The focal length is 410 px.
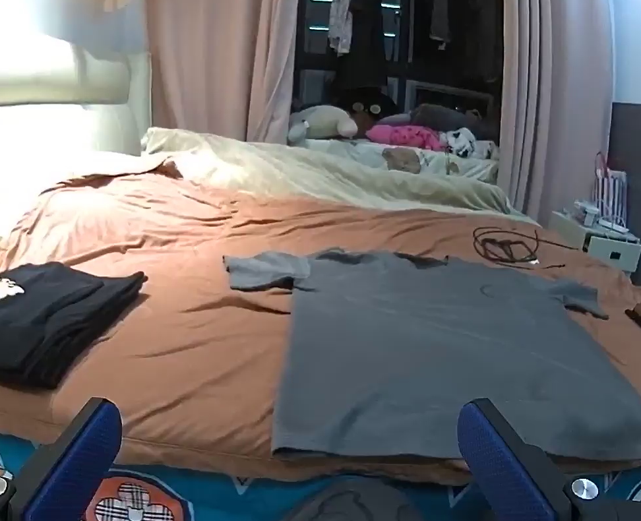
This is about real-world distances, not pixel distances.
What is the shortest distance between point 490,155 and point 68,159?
204.2cm

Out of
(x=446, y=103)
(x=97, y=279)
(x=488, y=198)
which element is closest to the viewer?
(x=97, y=279)

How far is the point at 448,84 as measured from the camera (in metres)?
2.629

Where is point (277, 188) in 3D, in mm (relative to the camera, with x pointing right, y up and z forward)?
(-141, 241, 1333)

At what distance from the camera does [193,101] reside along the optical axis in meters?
1.790

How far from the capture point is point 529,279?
2.778 feet

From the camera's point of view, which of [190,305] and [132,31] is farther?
[132,31]

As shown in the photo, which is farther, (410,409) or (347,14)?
(347,14)

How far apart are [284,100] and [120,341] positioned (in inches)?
62.06

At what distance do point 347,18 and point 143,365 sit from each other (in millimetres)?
2125

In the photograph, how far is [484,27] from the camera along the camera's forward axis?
2016mm

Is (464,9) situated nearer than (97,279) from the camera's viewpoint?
No

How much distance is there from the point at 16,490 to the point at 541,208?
89.45 inches

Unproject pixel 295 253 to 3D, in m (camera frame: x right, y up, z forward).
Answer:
(-0.057, 0.016, 0.924)

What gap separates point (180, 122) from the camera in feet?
5.978

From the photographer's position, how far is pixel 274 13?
158.6 centimetres

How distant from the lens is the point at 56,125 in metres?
1.113

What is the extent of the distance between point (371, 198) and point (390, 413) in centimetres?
118.3

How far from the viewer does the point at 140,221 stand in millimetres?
929

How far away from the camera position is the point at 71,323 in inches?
16.45

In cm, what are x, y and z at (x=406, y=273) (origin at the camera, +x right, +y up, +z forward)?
(18.0, -2.6, 83.5)

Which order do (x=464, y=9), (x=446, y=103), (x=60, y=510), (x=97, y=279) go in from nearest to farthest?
(x=60, y=510), (x=97, y=279), (x=464, y=9), (x=446, y=103)

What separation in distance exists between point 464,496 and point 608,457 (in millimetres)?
165
